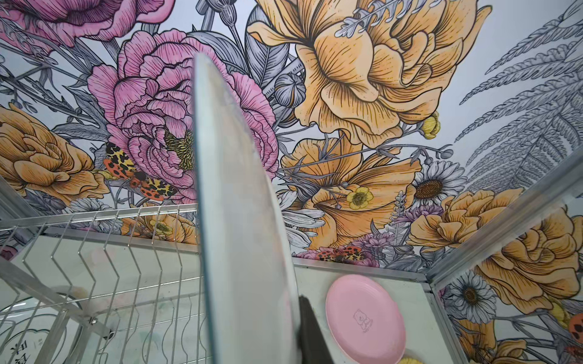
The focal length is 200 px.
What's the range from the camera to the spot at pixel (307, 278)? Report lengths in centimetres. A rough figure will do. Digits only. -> 58
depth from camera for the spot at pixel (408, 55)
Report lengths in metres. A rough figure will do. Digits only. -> 0.29
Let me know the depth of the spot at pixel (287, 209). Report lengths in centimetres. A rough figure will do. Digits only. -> 50
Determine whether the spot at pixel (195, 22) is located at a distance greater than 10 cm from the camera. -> Yes
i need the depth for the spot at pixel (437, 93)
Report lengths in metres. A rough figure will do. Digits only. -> 0.32
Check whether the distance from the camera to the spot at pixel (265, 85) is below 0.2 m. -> No
